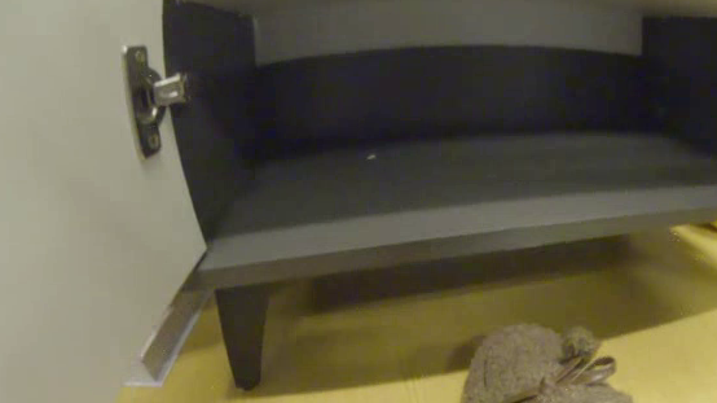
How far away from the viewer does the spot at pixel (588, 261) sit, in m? Estimated at 0.360 meters.
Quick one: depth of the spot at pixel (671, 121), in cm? Looks like 38.1 centimeters.
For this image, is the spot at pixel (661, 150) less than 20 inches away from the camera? yes
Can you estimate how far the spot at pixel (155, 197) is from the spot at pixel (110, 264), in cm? About 5.3 centimeters.
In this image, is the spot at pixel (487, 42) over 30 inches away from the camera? no
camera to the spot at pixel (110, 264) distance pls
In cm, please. The spot at pixel (110, 264) sits about 15.1 centimeters away.
